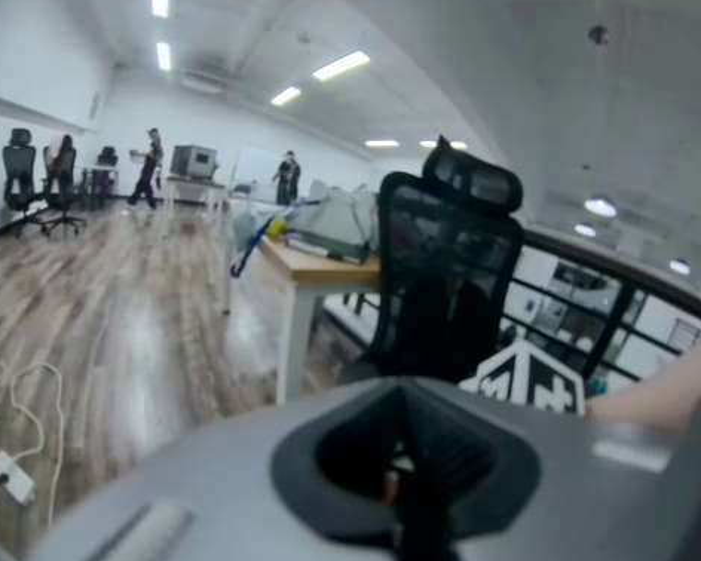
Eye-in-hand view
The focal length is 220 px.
Input: Can you tell if the surface at <504, 138> is more than 2.8 ft away from the camera?
Output: yes
Input: Can you tell if the surface at <260, 238> is more than 1 ft away from the camera?
Output: yes
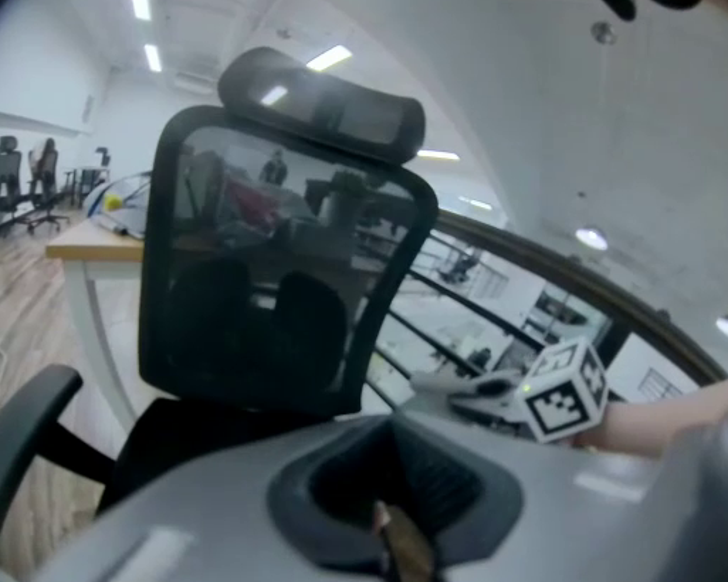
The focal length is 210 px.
Input: Can you tell if the surface at <392, 283> is more than 0.67 ft away from the camera?
Output: yes
Input: Can you tell if the surface at <372, 386> is more than 4.4 ft away from the camera?
Output: no
